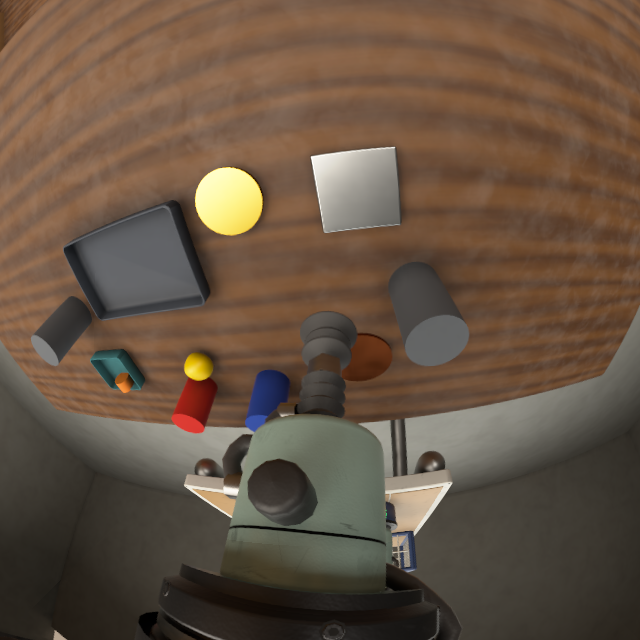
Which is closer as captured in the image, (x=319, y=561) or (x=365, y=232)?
(x=319, y=561)

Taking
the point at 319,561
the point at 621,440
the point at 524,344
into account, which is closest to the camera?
the point at 319,561

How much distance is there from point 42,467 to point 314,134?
5914mm

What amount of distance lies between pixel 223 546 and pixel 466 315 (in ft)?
14.260

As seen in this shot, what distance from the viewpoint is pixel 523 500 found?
270.8 centimetres

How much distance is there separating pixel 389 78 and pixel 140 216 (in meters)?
0.329

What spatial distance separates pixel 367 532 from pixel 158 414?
2.267 feet

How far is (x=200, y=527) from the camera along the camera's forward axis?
3197mm

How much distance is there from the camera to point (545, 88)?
0.588 ft

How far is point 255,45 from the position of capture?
18.8 cm

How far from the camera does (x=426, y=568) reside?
2.407m

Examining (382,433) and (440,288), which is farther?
(382,433)

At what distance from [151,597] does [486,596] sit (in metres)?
4.433

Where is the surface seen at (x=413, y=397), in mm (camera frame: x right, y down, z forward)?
(172, 143, 499)

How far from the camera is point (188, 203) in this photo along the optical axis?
29.7 centimetres

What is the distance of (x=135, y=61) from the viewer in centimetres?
18.1

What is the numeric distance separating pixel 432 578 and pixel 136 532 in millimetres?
4360

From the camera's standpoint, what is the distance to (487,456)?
7.988 feet

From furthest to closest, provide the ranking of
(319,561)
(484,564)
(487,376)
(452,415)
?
(484,564) → (452,415) → (487,376) → (319,561)

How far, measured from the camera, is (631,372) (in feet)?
5.526

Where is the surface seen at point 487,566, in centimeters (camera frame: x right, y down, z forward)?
(206.2, 303.5, 218.1)

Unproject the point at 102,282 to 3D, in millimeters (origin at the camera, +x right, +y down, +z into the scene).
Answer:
(-343, -59, 362)

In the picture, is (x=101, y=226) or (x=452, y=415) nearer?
(x=101, y=226)
